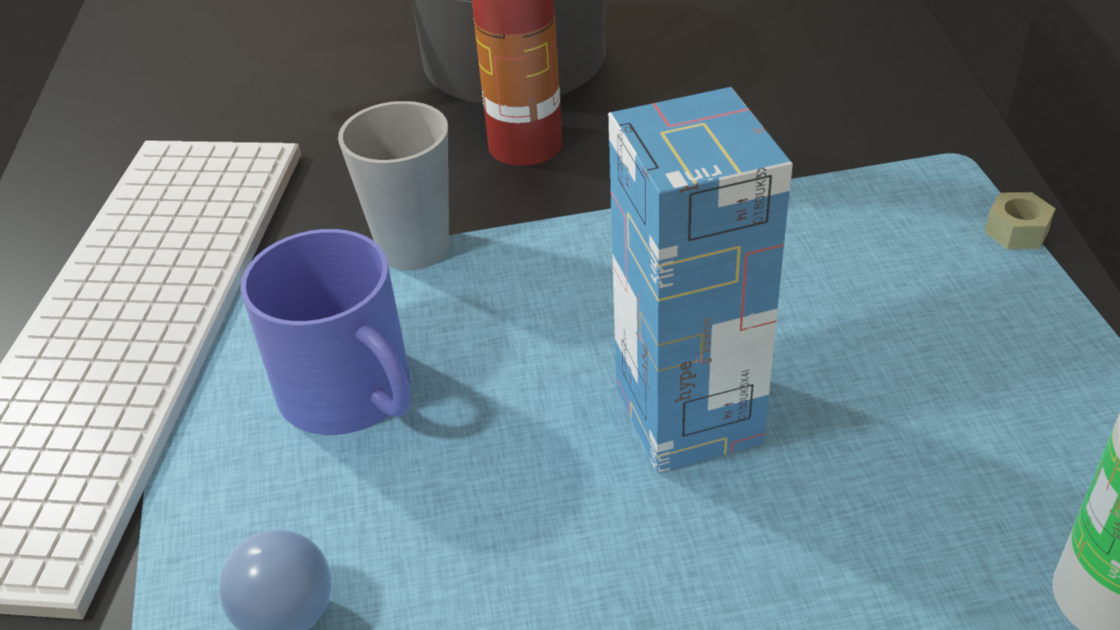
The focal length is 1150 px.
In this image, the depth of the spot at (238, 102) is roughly one hundred centimetres.
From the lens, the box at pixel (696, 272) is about fifty-seven centimetres away.
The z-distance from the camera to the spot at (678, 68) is one hundred centimetres.
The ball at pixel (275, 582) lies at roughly fifty-seven centimetres from the camera.
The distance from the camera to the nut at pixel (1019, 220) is seventy-nine centimetres.
